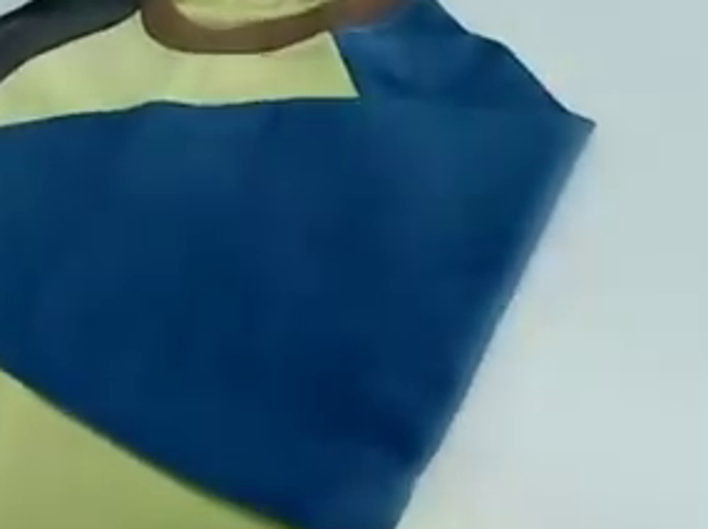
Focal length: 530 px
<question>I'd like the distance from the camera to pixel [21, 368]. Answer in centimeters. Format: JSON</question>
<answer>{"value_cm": 15}</answer>
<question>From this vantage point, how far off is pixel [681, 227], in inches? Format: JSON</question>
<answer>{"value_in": 6}</answer>
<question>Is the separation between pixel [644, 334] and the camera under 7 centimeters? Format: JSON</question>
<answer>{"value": false}</answer>
